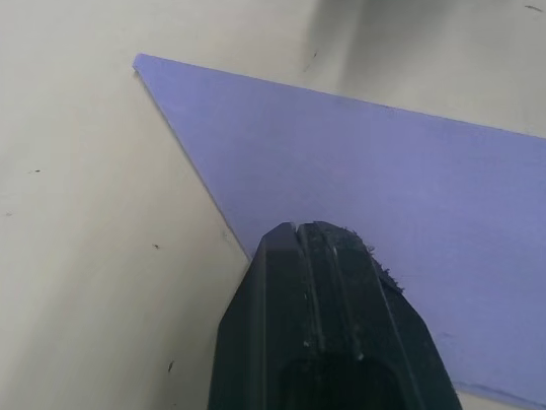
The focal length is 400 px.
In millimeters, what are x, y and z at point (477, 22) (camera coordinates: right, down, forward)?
(75, -67, 145)

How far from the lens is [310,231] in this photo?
7.9 centimetres

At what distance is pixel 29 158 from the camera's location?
12.0cm

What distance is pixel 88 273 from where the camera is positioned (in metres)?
0.101

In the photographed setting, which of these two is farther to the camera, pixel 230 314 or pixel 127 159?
pixel 127 159

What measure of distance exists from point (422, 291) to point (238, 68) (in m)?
0.089

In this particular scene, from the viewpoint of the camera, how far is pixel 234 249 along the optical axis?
0.103m

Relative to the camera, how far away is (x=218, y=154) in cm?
11.3

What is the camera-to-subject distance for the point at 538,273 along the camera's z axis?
0.092 m

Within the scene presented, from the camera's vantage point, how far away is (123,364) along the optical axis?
0.090 m

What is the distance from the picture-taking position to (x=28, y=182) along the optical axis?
11.6 cm

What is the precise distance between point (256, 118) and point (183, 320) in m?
0.060

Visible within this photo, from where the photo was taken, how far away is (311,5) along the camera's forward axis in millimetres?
148

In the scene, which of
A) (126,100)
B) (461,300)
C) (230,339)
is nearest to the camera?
(230,339)

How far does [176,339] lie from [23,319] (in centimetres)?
3.9

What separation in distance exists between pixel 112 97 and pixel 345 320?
0.106m

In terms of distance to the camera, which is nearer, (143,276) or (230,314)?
(230,314)

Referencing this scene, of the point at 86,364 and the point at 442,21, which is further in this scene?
the point at 442,21

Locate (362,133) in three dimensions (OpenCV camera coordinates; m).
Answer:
(0.026, -0.021, 0.115)

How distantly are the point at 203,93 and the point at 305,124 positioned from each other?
1.32 inches

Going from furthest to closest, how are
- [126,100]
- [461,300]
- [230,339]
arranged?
[126,100], [461,300], [230,339]

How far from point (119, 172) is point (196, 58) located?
0.048 metres

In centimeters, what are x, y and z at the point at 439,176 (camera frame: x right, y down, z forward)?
(4.5, -0.8, 10.7)
